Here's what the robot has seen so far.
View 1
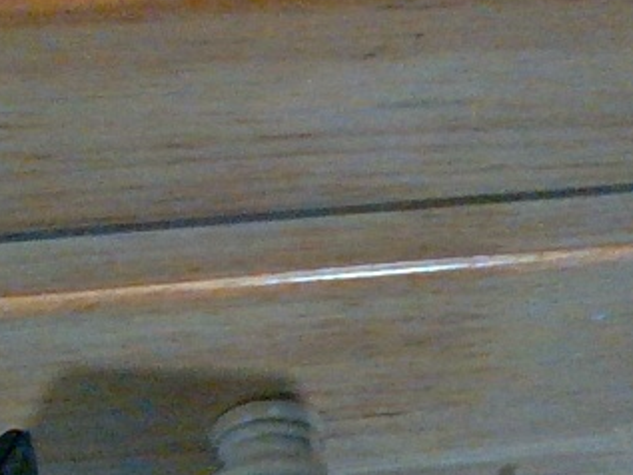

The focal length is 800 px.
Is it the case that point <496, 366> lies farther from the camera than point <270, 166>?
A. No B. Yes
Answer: B
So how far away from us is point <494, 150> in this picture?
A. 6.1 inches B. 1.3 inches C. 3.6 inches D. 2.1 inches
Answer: C
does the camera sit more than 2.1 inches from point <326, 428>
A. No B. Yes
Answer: B
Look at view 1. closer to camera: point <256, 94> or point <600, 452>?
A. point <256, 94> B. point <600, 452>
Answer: A
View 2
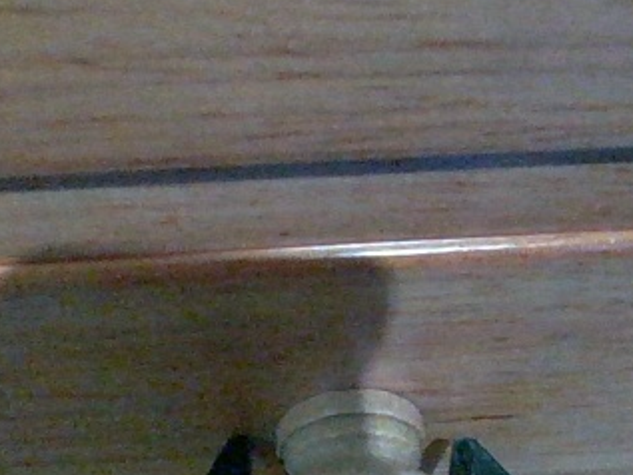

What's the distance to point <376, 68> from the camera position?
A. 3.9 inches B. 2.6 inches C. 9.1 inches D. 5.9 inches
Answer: B
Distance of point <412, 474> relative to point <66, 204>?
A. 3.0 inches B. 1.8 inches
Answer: B
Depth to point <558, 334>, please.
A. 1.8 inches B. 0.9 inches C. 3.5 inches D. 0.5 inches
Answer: C
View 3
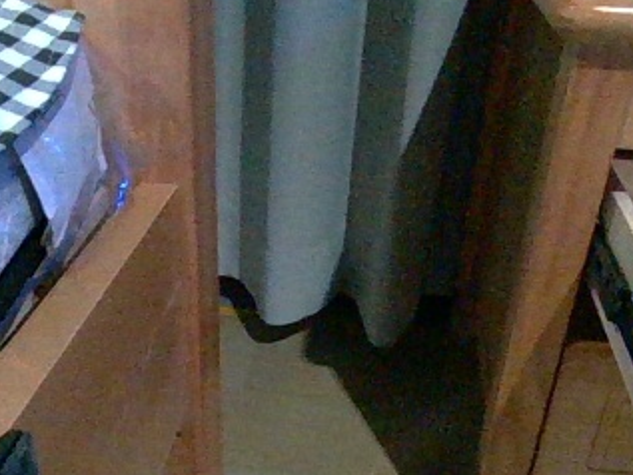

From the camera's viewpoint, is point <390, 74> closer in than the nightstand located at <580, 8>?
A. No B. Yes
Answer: A
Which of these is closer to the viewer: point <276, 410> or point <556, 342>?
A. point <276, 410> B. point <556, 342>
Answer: B
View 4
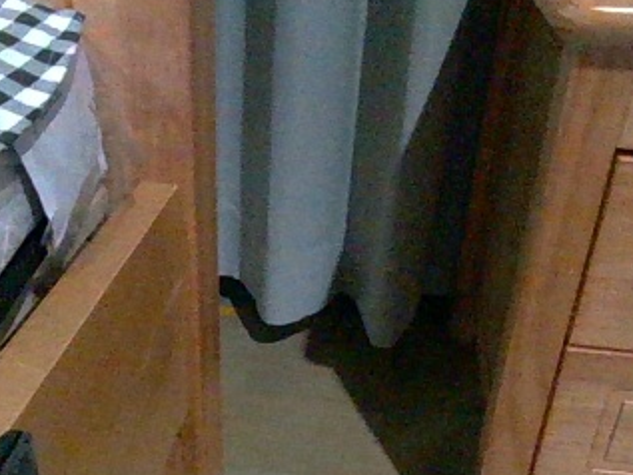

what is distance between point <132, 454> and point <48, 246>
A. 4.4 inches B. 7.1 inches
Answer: A
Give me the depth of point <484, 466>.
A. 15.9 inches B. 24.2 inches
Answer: B
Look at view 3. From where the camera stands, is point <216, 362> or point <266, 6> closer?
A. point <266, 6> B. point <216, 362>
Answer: B
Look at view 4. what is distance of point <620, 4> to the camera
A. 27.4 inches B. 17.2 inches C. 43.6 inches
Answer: B
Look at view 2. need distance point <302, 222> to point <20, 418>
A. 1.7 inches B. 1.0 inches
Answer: A
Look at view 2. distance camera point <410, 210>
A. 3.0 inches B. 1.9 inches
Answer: A
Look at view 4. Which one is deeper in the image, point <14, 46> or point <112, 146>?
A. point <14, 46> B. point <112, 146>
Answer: B
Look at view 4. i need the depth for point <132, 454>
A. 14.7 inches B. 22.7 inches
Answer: A
